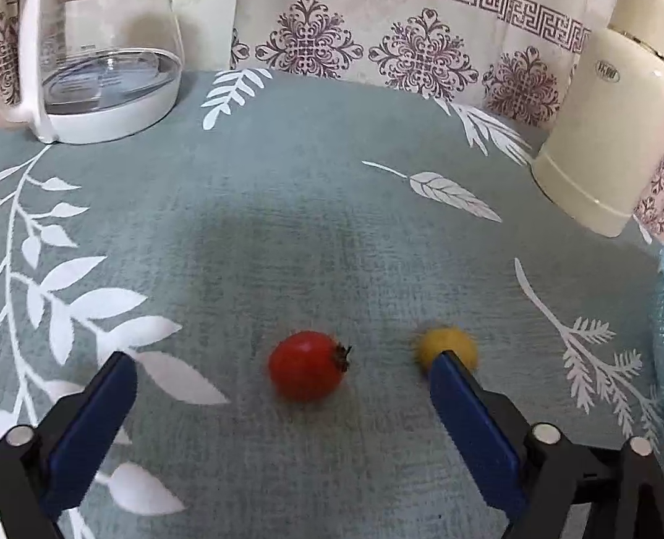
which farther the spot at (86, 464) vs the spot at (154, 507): The spot at (154, 507).
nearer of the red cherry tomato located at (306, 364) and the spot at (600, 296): The red cherry tomato located at (306, 364).
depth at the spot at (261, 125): 0.296 m.
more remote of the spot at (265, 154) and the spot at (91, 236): The spot at (265, 154).
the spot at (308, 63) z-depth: 0.433 m.
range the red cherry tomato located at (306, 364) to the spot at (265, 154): 0.178 m.
